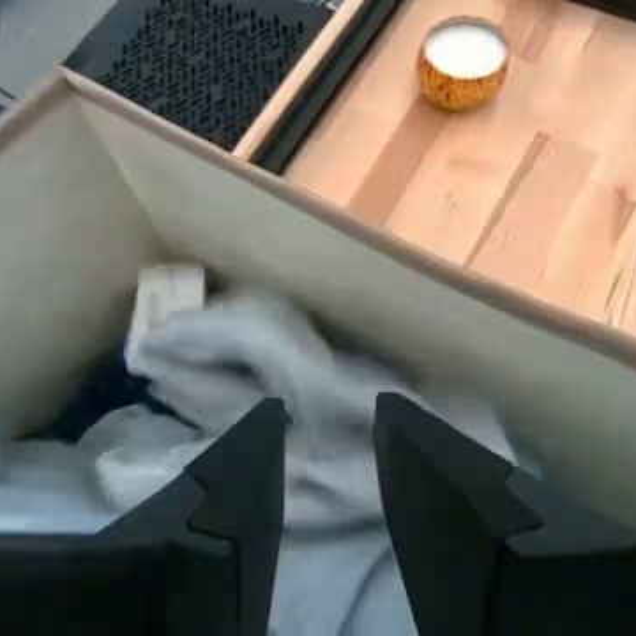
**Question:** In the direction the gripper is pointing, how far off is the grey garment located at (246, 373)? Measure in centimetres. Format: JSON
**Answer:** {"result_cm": 12.0}

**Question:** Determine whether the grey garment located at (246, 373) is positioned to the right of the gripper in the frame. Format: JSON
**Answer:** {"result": false}

